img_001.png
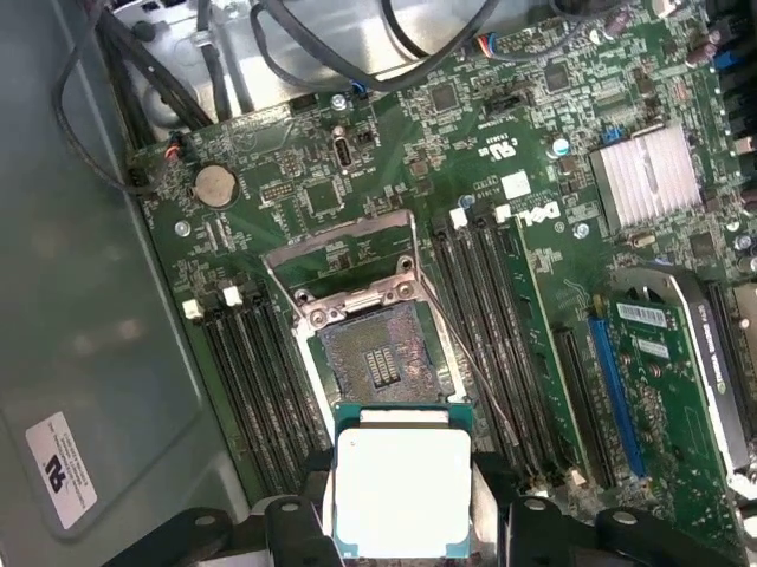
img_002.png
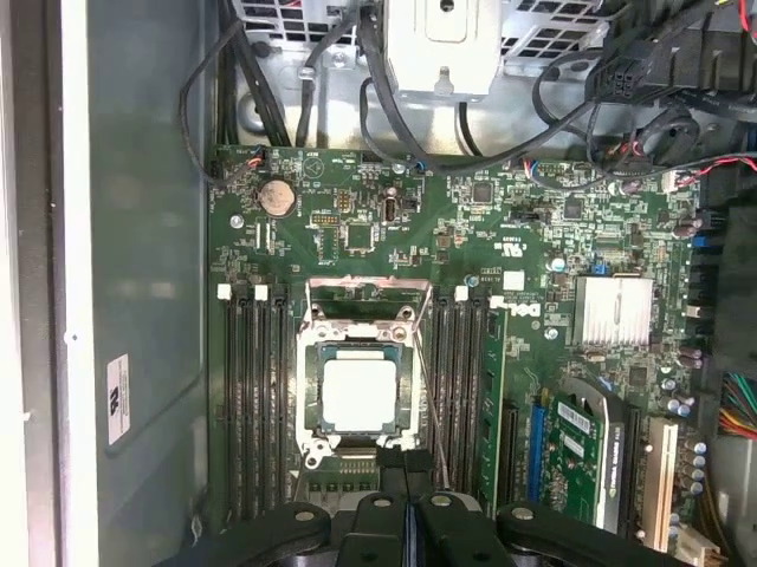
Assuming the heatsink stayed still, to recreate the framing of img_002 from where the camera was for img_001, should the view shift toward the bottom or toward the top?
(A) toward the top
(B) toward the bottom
A

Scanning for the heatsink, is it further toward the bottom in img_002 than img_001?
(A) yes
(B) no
A

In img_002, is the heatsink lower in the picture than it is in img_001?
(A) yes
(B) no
A

